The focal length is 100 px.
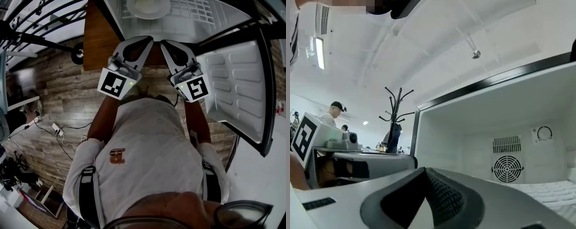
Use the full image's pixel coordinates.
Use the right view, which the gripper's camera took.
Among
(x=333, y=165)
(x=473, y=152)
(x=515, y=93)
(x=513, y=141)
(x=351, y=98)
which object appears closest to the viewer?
(x=333, y=165)

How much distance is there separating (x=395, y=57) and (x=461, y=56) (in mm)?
2193

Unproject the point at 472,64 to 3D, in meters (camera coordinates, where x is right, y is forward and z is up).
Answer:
(1.365, 3.270, 1.717)

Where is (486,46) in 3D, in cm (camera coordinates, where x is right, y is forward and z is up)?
(159.9, 252.3, 197.6)

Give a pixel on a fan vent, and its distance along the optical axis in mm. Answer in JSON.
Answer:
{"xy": [506, 168], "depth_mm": 314}

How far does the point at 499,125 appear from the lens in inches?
13.78

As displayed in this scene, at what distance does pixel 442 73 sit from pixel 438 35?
4.724ft

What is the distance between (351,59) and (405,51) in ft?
6.472

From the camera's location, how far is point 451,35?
242.4 centimetres

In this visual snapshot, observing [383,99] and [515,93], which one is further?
[383,99]

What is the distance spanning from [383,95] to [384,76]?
1.335 m

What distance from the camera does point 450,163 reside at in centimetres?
39.5

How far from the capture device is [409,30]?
2323 mm

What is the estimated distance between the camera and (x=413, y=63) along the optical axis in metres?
3.406

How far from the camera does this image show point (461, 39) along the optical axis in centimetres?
252.7

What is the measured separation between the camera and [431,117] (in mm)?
352

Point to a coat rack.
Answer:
[393, 105]

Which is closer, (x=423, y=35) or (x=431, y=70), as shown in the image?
(x=423, y=35)

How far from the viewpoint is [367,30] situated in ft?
6.437
